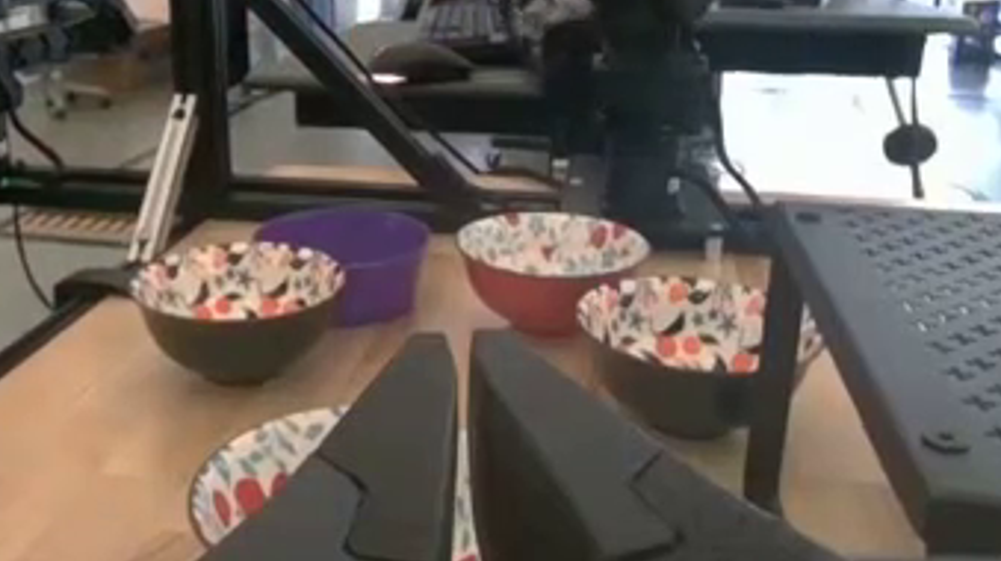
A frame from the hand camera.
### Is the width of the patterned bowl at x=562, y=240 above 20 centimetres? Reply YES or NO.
NO.

